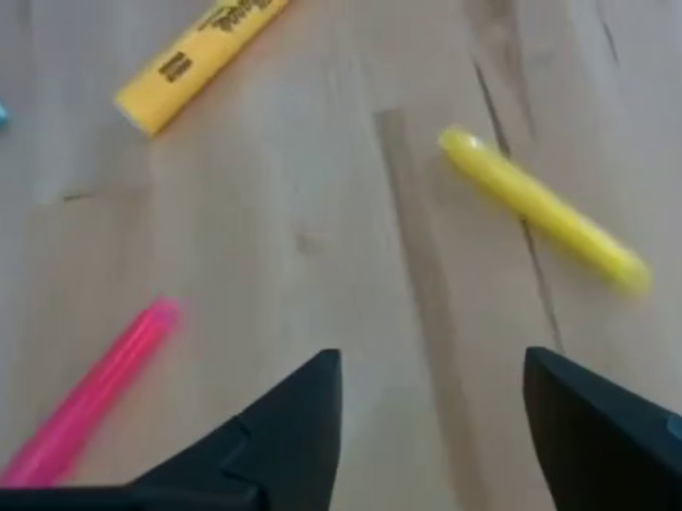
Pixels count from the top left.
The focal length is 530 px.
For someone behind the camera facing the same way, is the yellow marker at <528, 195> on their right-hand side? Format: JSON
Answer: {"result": "yes"}
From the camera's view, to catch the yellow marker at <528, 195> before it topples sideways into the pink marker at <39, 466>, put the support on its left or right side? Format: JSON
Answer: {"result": "left"}
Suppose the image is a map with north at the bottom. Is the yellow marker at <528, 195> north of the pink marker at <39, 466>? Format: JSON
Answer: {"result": "no"}
